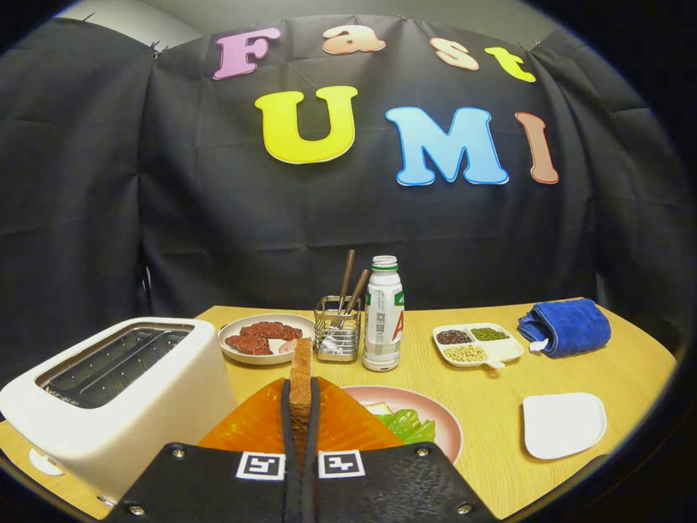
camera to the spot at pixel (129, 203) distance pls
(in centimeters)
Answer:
71 centimeters.
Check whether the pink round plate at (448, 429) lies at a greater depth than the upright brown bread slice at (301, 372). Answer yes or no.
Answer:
Yes.
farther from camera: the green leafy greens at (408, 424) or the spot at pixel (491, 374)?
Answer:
The spot at pixel (491, 374).
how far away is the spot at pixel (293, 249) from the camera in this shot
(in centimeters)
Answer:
79 centimeters.
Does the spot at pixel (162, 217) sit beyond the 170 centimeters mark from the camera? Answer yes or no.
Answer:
No.
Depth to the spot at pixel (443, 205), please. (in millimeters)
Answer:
757 millimeters.
